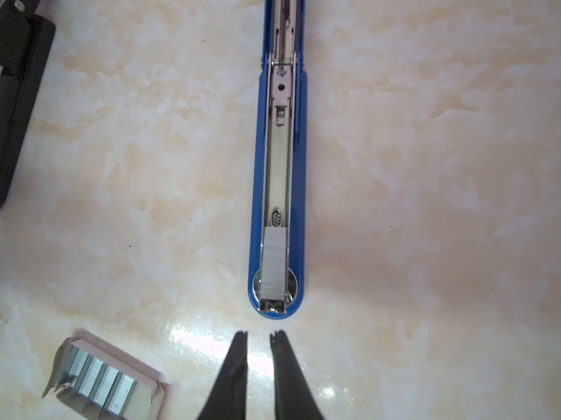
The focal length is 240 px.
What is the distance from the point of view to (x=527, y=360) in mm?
152

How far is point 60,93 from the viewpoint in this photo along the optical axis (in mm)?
171

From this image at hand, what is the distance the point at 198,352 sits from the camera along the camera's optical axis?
0.521 feet

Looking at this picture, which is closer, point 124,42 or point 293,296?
point 293,296

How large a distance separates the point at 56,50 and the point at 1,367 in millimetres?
240

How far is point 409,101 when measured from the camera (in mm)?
160

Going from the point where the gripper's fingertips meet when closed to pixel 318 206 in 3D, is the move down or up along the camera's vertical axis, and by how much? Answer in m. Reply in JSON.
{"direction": "up", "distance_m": 0.053}

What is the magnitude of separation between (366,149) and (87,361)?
24.2 centimetres

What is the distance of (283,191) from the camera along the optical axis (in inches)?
5.34

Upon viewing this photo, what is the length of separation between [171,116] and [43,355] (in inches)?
7.78

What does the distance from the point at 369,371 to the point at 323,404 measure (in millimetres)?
35

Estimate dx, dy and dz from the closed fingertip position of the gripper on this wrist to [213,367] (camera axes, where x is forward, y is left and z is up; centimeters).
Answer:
(6.4, 3.7, -5.1)

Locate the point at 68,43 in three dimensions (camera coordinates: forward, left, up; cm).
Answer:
(17.2, 16.9, 12.5)

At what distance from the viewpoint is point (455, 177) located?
0.515ft

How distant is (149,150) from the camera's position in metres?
0.17

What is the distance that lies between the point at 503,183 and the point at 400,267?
3.02 inches

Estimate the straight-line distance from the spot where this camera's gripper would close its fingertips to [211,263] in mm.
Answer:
79

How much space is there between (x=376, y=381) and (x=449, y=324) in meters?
0.06

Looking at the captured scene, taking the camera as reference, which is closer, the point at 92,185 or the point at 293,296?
the point at 293,296

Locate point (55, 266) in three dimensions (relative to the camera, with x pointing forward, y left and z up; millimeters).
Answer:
(165, 174, -41)

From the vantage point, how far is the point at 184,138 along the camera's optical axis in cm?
16.5

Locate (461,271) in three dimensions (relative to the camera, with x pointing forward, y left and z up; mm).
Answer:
(155, -109, -35)

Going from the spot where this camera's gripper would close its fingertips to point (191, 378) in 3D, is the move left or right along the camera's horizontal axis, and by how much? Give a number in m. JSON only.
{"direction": "left", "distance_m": 0.053}

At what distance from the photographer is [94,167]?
0.17m
